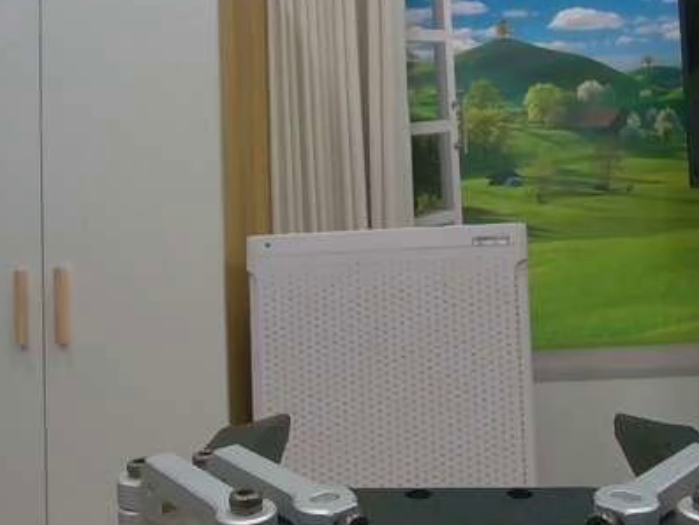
The point at (176, 94) sits 1.49 m from the camera.
Of the two, the point at (229, 229) and the point at (581, 321), the one nearest the camera is the point at (229, 229).
The Euclidean distance from the point at (483, 347) to the point at (176, 94) measures 0.82 m.
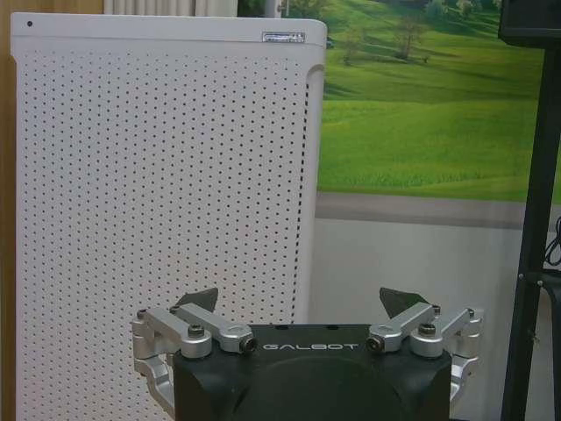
The point at (285, 240) sits 0.59 m from the camera.
Of the two, the point at (502, 203) and the point at (23, 303), the one nearest the camera is the point at (23, 303).
The Euclidean distance from the point at (502, 203) to the point at (53, 388) measures 1.24 m.
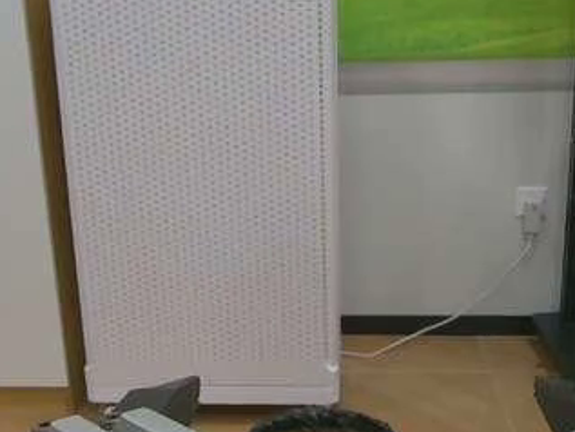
The point at (136, 304) sits 1.56 m from the camera.
Of the two, the point at (383, 129) and the point at (42, 171), the one nearest the camera is the point at (42, 171).
The Euclidean distance from the point at (42, 171) to the point at (485, 305) measures 1.24 m.
